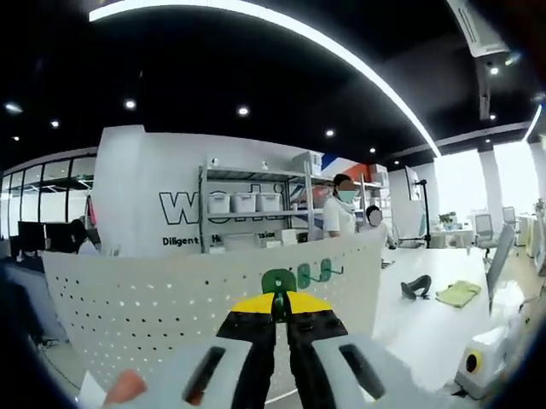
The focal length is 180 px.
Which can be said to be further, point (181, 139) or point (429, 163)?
point (429, 163)

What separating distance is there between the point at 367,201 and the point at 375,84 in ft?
9.260

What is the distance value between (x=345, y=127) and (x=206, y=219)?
297.3 cm

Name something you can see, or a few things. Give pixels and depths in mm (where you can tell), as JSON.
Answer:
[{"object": "green hook assembly", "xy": [278, 281], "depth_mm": 120}, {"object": "white bench", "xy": [426, 319]}, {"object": "yellow-green cloth", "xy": [459, 293]}, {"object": "white perforated mounting plate", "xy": [171, 298], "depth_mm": 181}]

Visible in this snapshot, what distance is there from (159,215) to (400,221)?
219.14 inches

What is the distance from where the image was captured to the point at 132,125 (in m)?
1.827

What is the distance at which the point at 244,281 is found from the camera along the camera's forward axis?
23.4 cm

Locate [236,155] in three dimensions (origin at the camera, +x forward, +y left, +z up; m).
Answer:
(2.780, 0.661, 0.861)

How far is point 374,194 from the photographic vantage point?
13.702ft

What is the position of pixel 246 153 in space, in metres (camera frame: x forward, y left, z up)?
(2.874, 0.509, 0.913)

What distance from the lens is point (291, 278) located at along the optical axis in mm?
121

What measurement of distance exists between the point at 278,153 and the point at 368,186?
213.6 cm

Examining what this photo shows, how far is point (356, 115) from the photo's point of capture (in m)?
2.701

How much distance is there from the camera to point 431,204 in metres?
3.708

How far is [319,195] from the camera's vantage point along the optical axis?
3.308m

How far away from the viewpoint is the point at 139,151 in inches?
76.69

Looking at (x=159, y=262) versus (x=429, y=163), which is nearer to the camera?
(x=159, y=262)

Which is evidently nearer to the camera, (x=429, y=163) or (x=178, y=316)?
(x=178, y=316)
